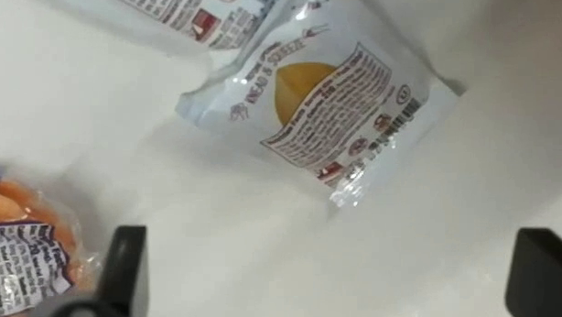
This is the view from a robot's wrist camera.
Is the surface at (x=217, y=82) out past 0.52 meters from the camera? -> nope
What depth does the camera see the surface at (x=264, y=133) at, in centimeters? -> The camera is 27.8 centimeters from the surface at (x=264, y=133).
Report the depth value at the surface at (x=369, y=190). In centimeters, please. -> The camera is 31.6 centimeters from the surface at (x=369, y=190).
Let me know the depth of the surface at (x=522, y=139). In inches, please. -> 12.9 inches.
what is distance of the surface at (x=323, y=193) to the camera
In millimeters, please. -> That's 309 millimeters.
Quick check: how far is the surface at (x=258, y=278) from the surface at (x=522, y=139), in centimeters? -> Close to 13.9 centimeters.
